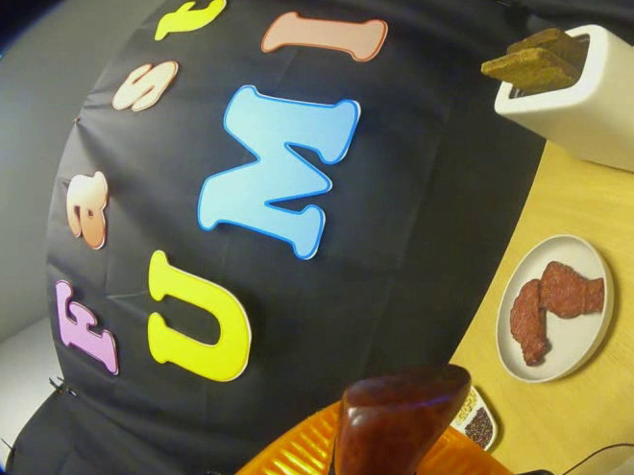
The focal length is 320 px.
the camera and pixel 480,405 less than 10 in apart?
nope
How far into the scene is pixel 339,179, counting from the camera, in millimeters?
About 603 mm.
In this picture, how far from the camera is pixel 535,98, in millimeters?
Pixel 535,98 sits about 229 mm away.
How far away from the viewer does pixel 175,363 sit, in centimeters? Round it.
Approximately 70 cm.
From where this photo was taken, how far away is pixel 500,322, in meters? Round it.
I'd say 0.40 m.
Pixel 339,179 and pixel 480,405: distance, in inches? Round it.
It comes to 21 in.
